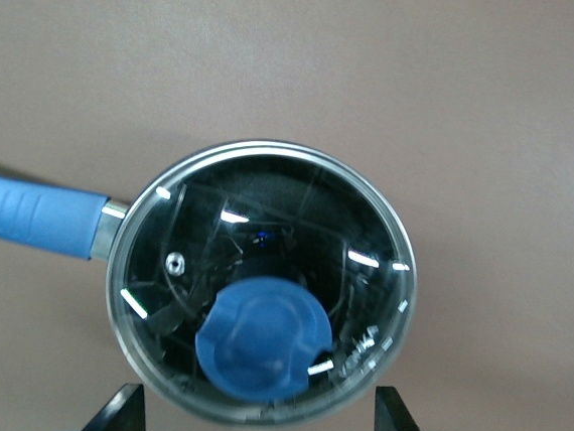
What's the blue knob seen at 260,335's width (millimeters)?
53 mm

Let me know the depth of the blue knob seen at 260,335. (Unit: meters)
0.173 m

